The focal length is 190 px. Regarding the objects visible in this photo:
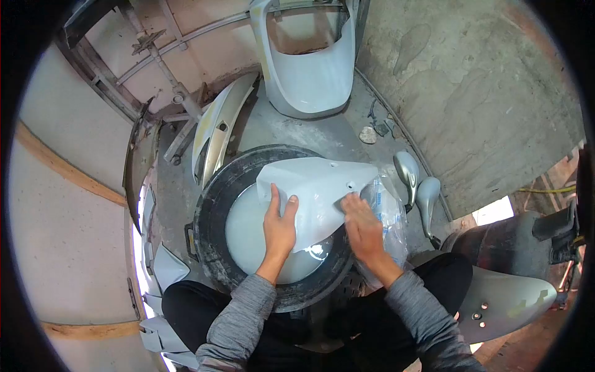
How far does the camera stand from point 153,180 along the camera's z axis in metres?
0.832

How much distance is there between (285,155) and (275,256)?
335 millimetres

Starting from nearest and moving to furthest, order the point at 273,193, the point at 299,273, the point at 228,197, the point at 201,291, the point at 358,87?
the point at 201,291 → the point at 273,193 → the point at 299,273 → the point at 228,197 → the point at 358,87

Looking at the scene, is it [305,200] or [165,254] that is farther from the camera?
[165,254]

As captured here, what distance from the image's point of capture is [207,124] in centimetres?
69.0

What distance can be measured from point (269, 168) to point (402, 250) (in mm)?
496

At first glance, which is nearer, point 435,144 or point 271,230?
point 271,230

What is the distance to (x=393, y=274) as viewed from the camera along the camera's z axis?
329mm

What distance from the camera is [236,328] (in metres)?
0.247

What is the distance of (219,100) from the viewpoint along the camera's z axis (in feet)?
2.328

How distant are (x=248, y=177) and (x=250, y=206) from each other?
9.9 cm

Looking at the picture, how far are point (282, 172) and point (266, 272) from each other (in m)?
0.233

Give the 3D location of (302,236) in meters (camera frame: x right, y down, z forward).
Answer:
(0.004, 0.087, 0.366)

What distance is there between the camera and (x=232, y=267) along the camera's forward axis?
0.541 m

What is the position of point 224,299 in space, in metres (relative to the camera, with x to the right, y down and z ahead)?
(-0.152, 0.213, 0.312)

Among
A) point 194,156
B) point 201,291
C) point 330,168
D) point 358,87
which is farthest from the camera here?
point 358,87

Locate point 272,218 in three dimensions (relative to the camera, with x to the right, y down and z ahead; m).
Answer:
(-0.056, 0.052, 0.372)

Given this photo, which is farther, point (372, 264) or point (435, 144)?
point (435, 144)

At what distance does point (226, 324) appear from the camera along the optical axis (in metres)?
0.247

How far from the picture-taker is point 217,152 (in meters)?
0.664

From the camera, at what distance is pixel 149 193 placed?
80.0 cm

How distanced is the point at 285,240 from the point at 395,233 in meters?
0.348

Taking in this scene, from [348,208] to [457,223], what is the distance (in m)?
0.678
